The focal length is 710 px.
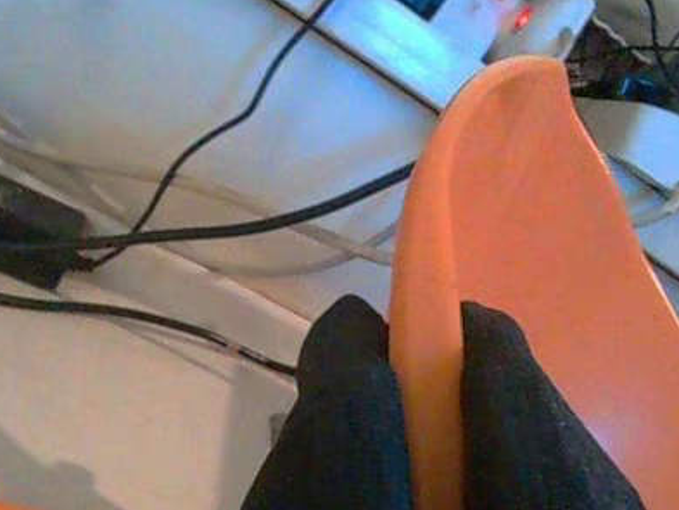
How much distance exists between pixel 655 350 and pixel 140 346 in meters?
0.283

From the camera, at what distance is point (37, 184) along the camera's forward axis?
418 mm

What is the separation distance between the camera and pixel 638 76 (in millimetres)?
461

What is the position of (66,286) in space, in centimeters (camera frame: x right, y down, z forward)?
(-15.9, 1.9, 41.2)

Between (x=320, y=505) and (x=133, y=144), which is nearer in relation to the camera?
(x=320, y=505)

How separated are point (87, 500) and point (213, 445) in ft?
0.289

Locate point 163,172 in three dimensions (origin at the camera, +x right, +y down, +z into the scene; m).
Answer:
(-0.105, -0.049, 0.424)

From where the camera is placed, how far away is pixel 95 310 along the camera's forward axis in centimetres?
40.1

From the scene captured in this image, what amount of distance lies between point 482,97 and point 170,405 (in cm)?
29.2

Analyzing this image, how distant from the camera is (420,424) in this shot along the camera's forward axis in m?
0.073

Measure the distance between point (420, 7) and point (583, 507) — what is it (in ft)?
1.457

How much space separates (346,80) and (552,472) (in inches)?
15.13

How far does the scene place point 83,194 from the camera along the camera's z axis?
42.5 cm

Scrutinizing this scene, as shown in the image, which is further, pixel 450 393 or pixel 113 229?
pixel 113 229

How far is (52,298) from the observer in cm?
39.7

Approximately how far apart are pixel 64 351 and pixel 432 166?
308mm

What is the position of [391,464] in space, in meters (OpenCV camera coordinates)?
(0.005, 0.019, 0.064)

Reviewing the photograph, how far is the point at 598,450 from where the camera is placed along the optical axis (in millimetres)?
66

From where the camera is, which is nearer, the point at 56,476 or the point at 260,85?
the point at 56,476

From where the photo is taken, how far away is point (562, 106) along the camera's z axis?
15.8 cm

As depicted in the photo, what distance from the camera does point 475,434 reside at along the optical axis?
0.229ft

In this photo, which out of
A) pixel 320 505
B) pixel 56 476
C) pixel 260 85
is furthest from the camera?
pixel 260 85

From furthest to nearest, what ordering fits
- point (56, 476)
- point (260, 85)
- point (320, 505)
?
point (260, 85)
point (56, 476)
point (320, 505)
